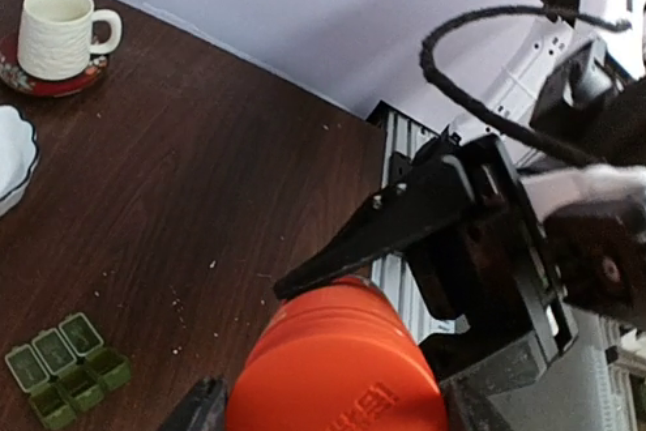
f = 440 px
For the TCP to aim directly at the orange bottle at (337, 395), the required in-plane correction is 0.0 cm to the right and 0.9 cm up.
